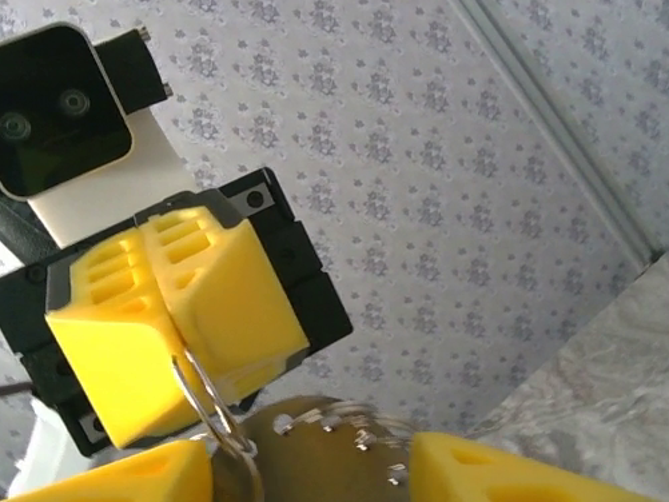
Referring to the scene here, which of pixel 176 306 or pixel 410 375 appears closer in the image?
pixel 176 306

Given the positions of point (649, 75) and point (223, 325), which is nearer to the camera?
point (223, 325)

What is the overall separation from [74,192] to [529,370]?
882 millimetres

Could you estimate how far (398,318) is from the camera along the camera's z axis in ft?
2.766

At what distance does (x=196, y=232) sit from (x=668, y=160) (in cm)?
77.5

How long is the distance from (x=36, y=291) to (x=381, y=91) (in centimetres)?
70.1

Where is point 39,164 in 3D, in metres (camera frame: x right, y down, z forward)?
(-0.090, -0.026, 0.155)

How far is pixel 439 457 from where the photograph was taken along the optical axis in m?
0.080

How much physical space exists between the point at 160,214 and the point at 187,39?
0.653m

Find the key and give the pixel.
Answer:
(323, 489)

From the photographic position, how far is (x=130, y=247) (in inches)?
5.27

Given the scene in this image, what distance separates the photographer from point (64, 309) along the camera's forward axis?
0.110 meters

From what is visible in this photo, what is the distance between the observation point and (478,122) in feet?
2.703

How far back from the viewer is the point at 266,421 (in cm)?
10.6

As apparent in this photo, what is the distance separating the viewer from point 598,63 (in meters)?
0.696

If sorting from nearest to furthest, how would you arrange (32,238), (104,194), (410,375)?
(104,194)
(32,238)
(410,375)

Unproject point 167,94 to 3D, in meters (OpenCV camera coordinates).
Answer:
(-0.058, -0.054, 0.177)

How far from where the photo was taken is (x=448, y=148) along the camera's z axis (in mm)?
821
